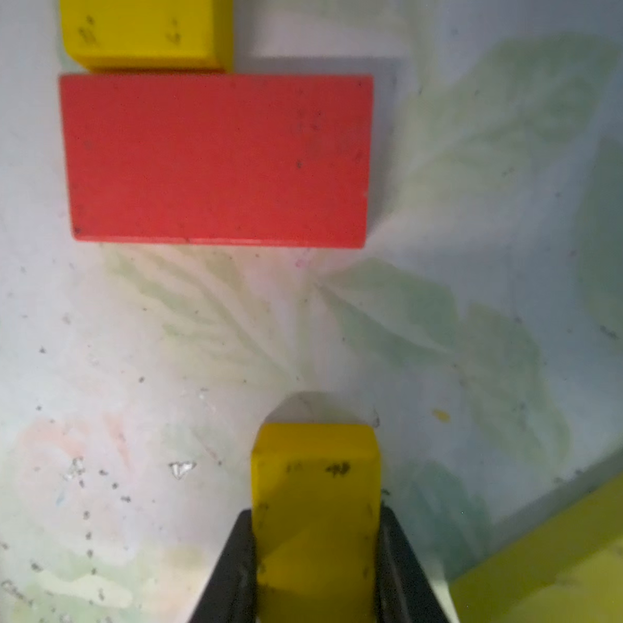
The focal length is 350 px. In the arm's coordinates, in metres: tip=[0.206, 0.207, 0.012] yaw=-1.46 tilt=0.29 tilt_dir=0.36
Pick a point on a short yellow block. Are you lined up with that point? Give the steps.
Short yellow block: pixel (316, 463)
Spot straight below the gripper: (304, 519)
Error right in the image: about 0.003 m
Error up in the image: about 0.024 m
Image right, in the arm's axes = (cos(yaw), sin(yaw)) = (cos(-1.46), sin(-1.46)) = (0.111, -0.994)
Image up, in the arm's axes = (-sin(yaw), cos(yaw)) = (0.994, 0.111)
Move = error right * image right + error up * image up = 0.003 * (0.111, -0.994) + 0.024 * (0.994, 0.111) = (0.024, 0.000) m
New position = tip + move = (0.206, 0.207) + (0.024, 0.000) = (0.230, 0.207) m
Distance to move = sqrt(0.024^2 + 0.000^2) = 0.024 m
Lined up (within 0.02 m)? 0.024 >= 0.02, so no
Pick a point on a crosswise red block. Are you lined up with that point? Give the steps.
Crosswise red block: pixel (205, 159)
Spot straight below the gripper: (304, 519)
Error right in the image: about -0.019 m
Error up in the image: about 0.084 m
Image right, in the arm's axes = (cos(yaw), sin(yaw)) = (cos(-1.46), sin(-1.46)) = (0.111, -0.994)
Image up, in the arm's axes = (-sin(yaw), cos(yaw)) = (0.994, 0.111)
Move = error right * image right + error up * image up = -0.019 * (0.111, -0.994) + 0.084 * (0.994, 0.111) = (0.081, 0.028) m
New position = tip + move = (0.206, 0.207) + (0.081, 0.028) = (0.287, 0.235) m
Distance to move = sqrt(0.081^2 + 0.028^2) = 0.086 m
Lined up (within 0.02 m)? 0.086 >= 0.02, so no
